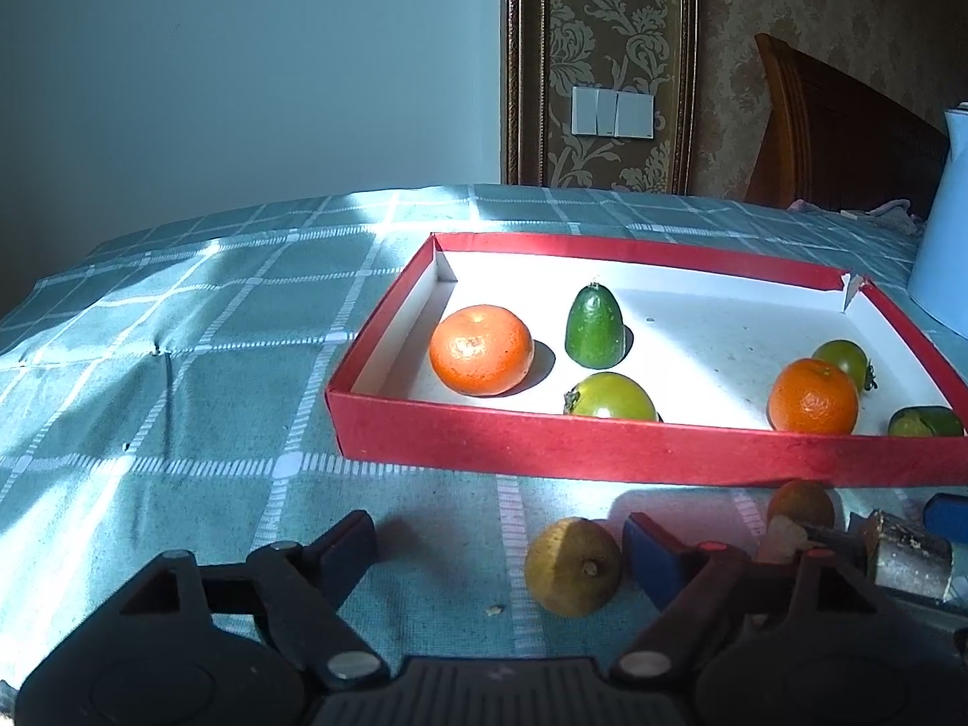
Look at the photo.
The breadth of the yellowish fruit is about 2.9 centimeters.
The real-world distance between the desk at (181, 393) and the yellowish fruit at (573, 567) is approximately 22.2 centimeters.
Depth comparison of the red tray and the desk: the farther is the desk.
